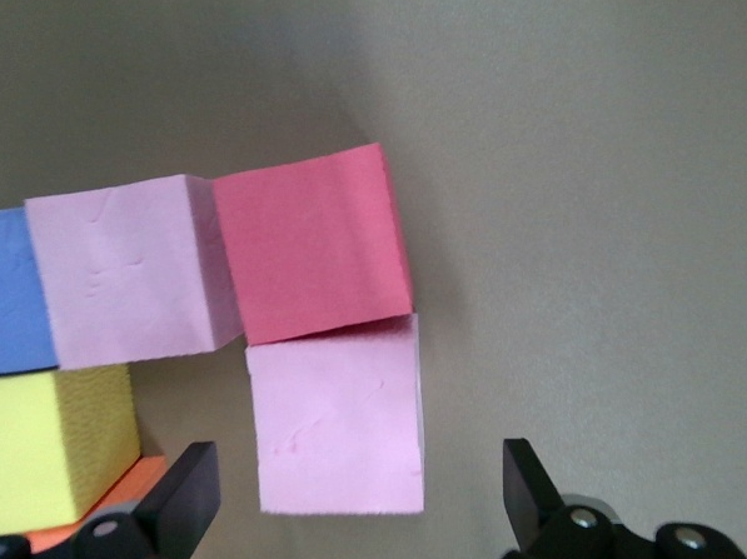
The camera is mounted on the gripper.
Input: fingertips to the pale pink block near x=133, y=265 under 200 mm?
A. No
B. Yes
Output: B
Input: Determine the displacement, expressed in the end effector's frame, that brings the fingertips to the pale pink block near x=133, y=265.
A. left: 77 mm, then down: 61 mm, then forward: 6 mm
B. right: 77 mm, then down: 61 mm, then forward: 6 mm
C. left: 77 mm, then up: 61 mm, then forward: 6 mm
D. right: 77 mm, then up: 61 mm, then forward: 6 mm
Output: C
